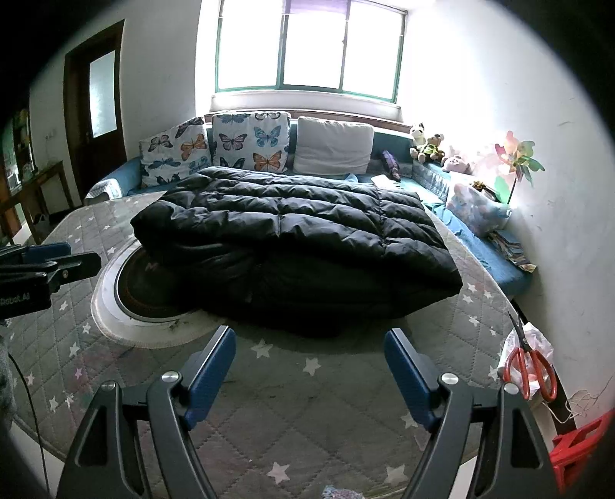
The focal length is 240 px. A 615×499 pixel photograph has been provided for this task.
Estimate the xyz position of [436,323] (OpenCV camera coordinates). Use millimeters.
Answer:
(154, 64, 256)

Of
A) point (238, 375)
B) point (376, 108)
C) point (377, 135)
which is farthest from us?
point (376, 108)

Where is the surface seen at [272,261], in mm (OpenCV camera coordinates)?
(-35, -8, 222)

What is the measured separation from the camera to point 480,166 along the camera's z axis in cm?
113.6

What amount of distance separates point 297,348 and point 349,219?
0.150m

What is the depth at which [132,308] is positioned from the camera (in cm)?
23.3

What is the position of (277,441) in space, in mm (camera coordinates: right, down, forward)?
(-26, 137, 153)

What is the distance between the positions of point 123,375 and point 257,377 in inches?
5.52

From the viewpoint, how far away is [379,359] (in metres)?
0.221

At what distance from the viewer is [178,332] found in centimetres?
22.2

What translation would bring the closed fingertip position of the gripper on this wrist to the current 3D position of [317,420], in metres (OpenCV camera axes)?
(0.005, 0.090, 0.043)

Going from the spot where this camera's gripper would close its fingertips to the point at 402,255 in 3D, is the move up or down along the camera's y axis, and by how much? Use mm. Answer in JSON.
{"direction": "up", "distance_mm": 50}

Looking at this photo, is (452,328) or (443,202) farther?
(443,202)

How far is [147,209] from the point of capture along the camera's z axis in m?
0.222

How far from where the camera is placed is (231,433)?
151 millimetres

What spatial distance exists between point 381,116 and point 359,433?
2.620 meters

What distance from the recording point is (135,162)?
1.302 m

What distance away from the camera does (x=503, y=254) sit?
0.842 m

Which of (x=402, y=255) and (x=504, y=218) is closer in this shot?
(x=402, y=255)

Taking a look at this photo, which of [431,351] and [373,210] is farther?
[373,210]

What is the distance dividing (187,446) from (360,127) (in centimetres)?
184.6

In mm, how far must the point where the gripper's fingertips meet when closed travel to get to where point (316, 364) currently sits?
101

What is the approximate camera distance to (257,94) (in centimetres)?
181.7

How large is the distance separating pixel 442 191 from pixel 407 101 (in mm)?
1332

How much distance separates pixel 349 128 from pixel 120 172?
1656mm

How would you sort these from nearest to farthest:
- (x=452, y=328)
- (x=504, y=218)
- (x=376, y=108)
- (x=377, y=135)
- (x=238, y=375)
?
1. (x=238, y=375)
2. (x=452, y=328)
3. (x=504, y=218)
4. (x=377, y=135)
5. (x=376, y=108)

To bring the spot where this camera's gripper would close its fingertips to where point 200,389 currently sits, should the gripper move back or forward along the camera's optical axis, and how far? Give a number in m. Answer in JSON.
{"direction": "back", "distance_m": 0.057}
